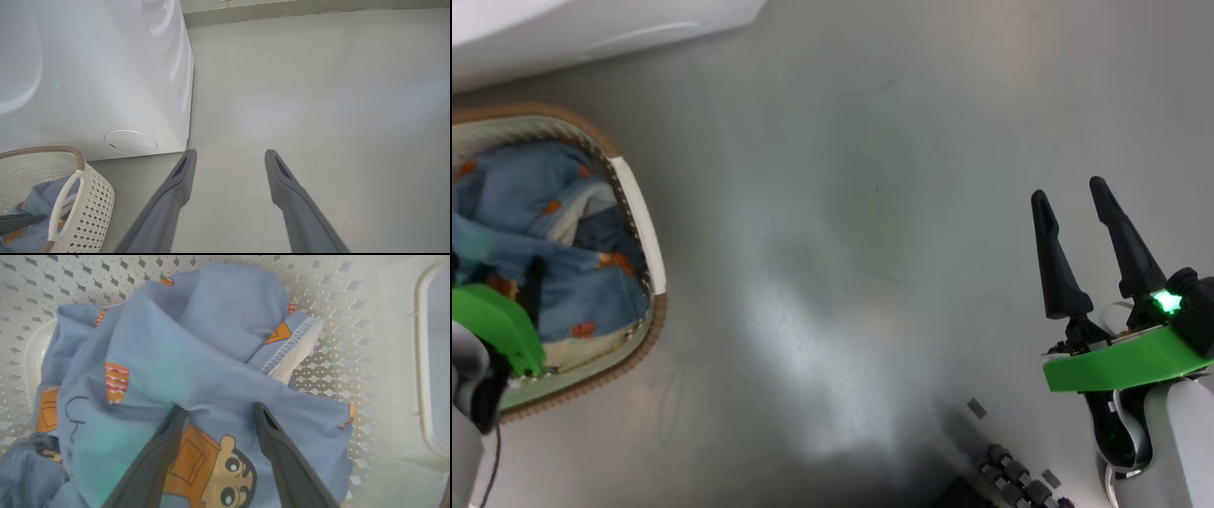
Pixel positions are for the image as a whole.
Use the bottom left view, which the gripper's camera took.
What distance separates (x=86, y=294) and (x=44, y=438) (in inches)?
4.15

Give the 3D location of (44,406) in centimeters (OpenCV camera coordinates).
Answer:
(-10.6, 1.7, 9.9)

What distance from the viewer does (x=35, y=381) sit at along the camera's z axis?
0.430ft

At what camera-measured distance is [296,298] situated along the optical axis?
0.400ft

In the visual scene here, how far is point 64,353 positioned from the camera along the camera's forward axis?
0.400 feet

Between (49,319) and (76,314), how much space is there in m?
0.021

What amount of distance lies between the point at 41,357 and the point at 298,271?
0.648ft

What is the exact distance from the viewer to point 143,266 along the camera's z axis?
109 millimetres

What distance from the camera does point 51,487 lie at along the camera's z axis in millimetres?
113

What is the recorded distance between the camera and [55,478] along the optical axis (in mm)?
117

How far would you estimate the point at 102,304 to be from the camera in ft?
0.421

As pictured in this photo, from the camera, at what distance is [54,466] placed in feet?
0.388

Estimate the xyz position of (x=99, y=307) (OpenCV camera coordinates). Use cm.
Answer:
(-9.1, -5.2, 12.5)

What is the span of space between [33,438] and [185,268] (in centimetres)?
16.1
